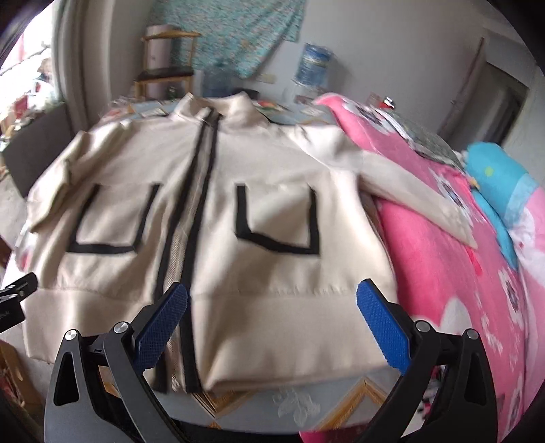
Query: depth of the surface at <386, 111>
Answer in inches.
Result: It's roughly 31.6 inches from the lens.
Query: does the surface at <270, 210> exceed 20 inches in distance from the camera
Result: No
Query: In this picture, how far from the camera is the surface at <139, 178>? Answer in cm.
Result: The camera is 28.1 centimeters from the surface at <139, 178>.
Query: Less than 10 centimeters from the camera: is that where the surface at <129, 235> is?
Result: No
